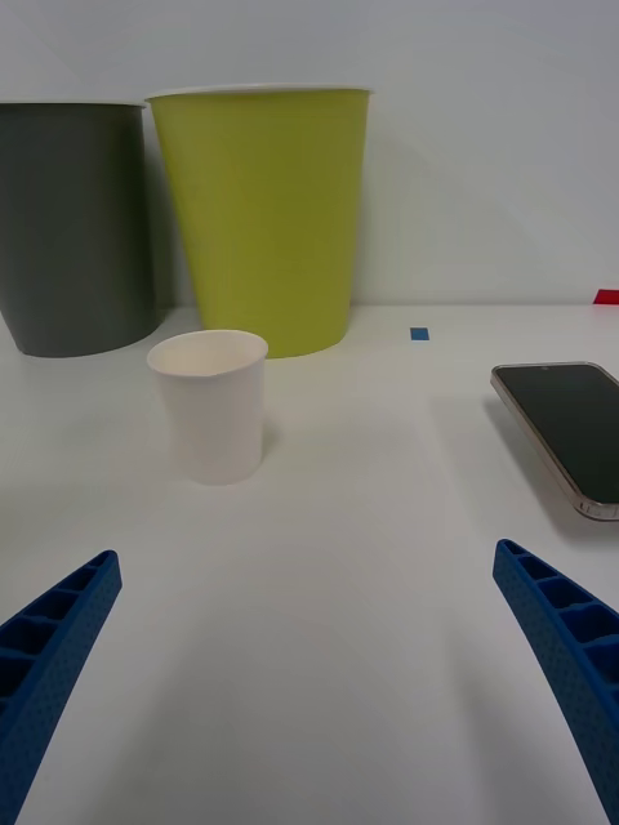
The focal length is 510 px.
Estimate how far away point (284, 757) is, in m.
0.181
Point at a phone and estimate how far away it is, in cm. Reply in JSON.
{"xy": [566, 426], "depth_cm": 30.1}
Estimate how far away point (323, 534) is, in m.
0.282
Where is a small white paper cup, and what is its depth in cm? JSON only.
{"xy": [213, 406], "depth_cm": 28.8}
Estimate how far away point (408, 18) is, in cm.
48.6
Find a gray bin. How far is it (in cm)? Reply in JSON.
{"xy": [71, 232], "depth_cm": 46.4}
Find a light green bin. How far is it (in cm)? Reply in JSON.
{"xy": [263, 221], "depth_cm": 43.3}
